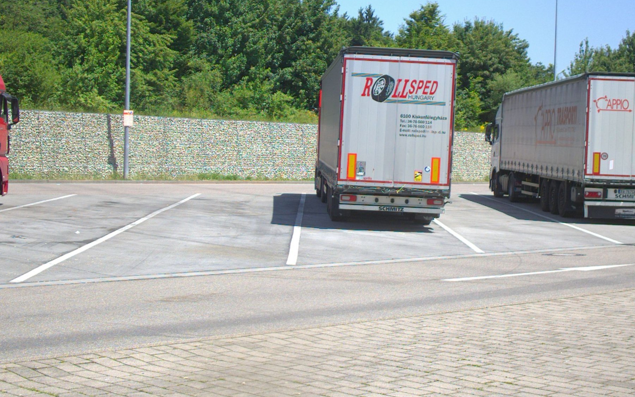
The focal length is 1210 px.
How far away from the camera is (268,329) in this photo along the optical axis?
435 inches

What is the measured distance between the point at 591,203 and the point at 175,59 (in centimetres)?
2424

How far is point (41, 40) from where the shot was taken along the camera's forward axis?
163ft

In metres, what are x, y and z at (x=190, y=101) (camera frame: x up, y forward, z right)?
(4.38, 54.70, -5.73)

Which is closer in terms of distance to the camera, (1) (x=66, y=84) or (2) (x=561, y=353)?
(2) (x=561, y=353)

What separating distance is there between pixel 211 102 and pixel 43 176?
34.4 ft

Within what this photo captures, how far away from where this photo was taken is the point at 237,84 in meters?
57.0

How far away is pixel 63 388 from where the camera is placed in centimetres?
747

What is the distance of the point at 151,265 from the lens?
18.1m

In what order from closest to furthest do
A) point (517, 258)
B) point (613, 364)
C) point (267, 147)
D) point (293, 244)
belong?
point (613, 364)
point (517, 258)
point (293, 244)
point (267, 147)

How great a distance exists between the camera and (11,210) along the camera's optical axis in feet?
92.5

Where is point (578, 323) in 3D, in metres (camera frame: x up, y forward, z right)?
(-1.14, 11.10, 2.39)

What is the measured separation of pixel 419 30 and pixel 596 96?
129 feet

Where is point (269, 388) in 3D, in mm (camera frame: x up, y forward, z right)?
(-1188, 7622, -303)

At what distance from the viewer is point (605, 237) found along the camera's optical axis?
27480 millimetres

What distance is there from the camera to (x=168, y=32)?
56.5 metres

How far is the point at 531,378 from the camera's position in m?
8.26

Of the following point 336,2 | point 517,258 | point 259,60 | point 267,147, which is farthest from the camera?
point 336,2

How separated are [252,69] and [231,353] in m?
48.9

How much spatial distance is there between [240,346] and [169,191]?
31230 millimetres

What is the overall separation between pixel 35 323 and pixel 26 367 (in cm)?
328

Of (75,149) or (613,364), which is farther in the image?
(75,149)

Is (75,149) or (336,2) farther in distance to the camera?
(336,2)
